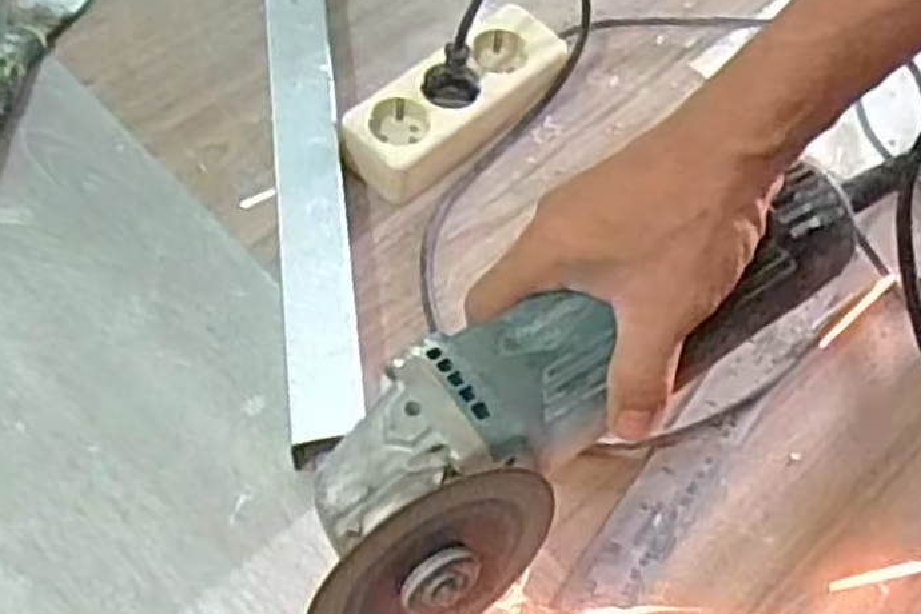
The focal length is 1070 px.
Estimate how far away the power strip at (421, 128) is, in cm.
67.8
